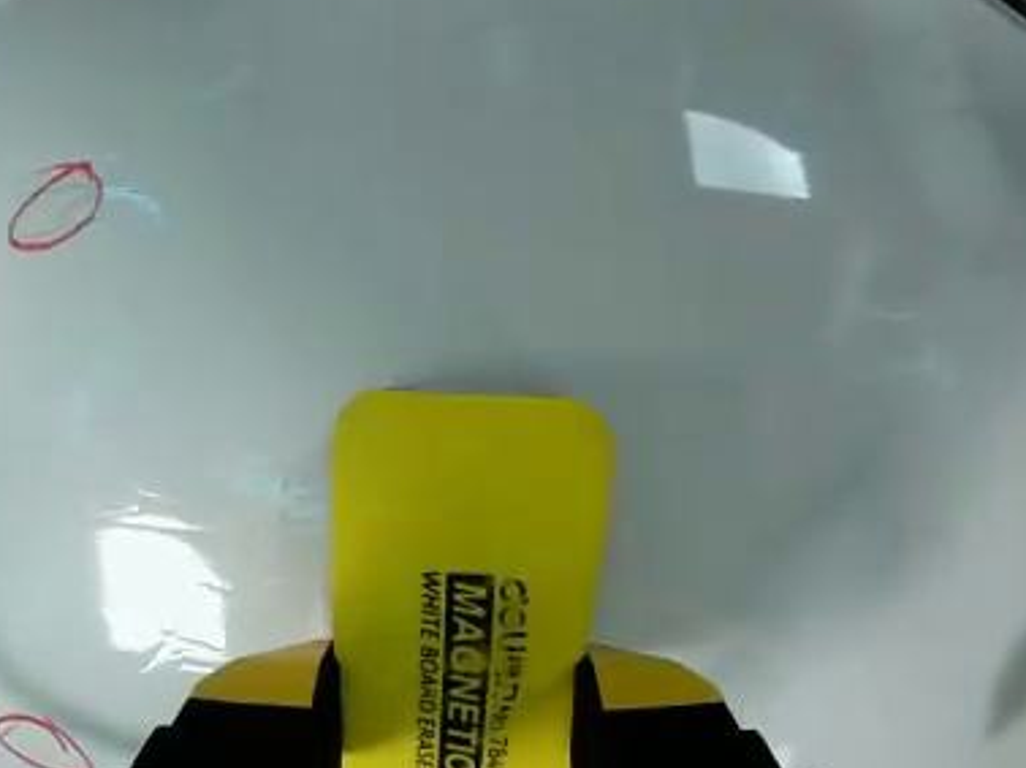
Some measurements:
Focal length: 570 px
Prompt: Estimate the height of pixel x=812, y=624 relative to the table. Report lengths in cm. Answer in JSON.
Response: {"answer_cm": 0.0}

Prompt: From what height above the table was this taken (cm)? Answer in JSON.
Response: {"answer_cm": 12.5}

